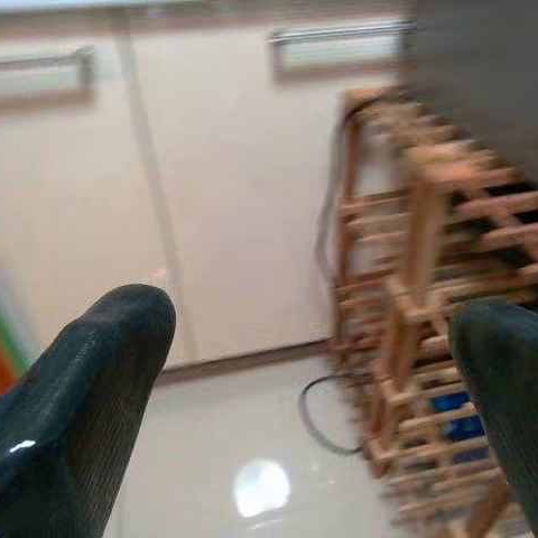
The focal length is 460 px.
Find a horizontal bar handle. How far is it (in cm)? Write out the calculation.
Location: (364, 30)
Edges: (269, 38), (415, 27)
Apparent size = √((415 - 269)² + (38 - 27)²) = 146 px
Real size ≈ 20.0 cm
Distance = focal length · real size / apparent size = 460 · 20.0 / 146 = 63.0 cm
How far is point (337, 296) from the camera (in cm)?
92.2
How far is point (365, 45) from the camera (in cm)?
63.1
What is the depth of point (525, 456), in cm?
7.6
